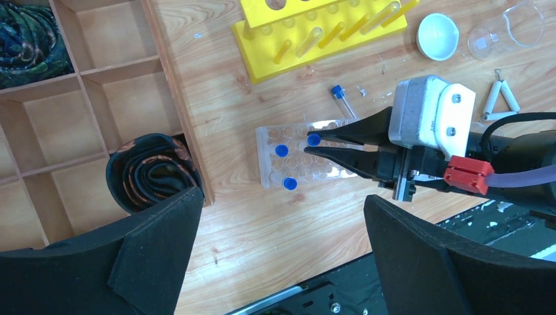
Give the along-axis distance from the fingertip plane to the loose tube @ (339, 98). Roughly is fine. 0.23 metres.
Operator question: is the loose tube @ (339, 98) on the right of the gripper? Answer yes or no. Yes.
